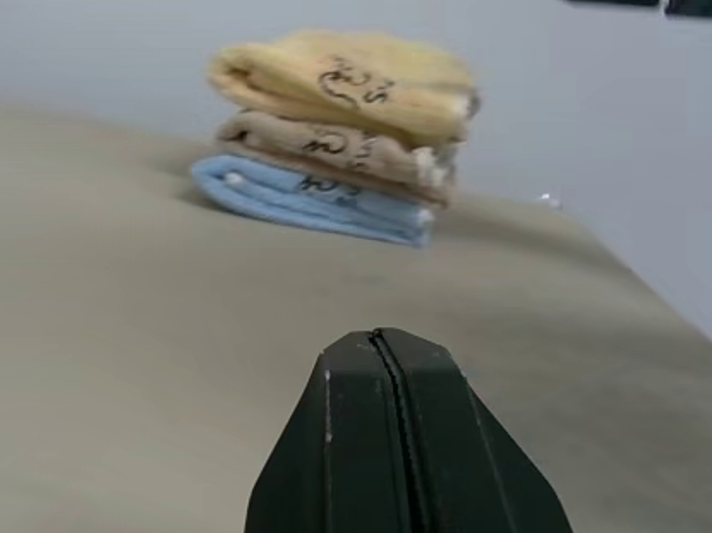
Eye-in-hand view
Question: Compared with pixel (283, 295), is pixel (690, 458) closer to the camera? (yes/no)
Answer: Yes

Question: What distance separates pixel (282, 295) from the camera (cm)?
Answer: 31.7

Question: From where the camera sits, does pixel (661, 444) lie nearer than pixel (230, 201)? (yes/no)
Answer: Yes

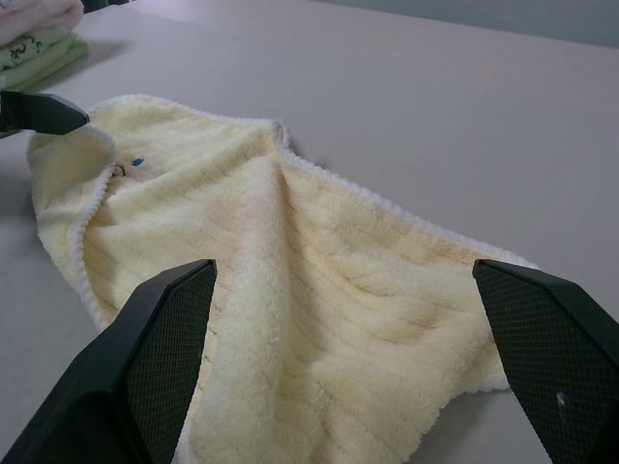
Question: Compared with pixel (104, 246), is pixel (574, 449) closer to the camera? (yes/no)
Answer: Yes

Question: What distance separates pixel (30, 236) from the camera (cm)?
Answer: 27.4

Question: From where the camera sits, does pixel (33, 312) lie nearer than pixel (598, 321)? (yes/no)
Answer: No

